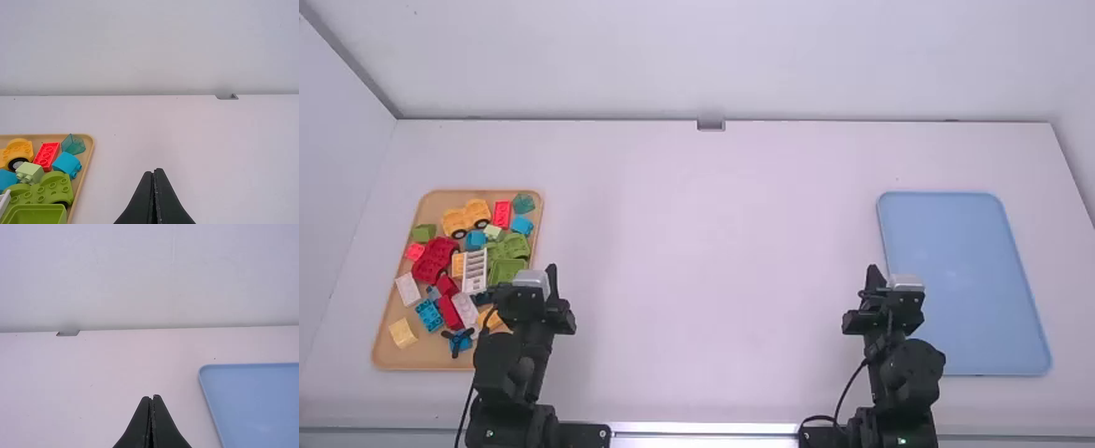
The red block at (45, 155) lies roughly 0.310 meters from the fingertips.
